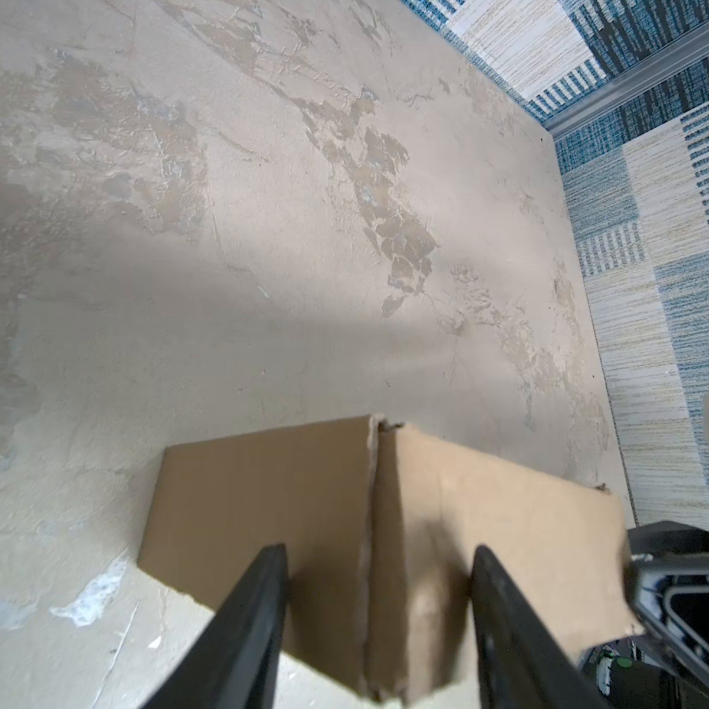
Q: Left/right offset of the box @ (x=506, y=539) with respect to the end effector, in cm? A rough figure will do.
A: right 4
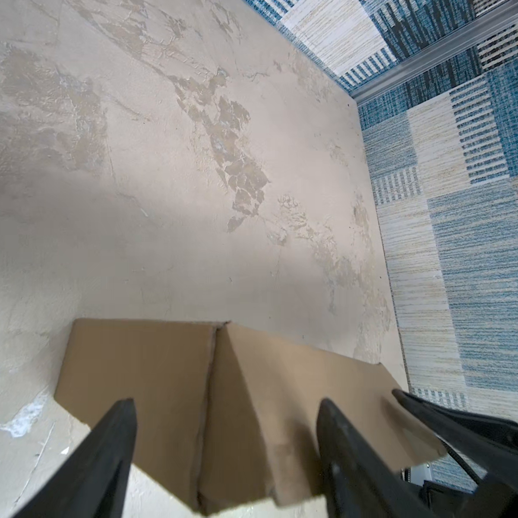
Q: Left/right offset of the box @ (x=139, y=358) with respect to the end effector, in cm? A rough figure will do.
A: left 4
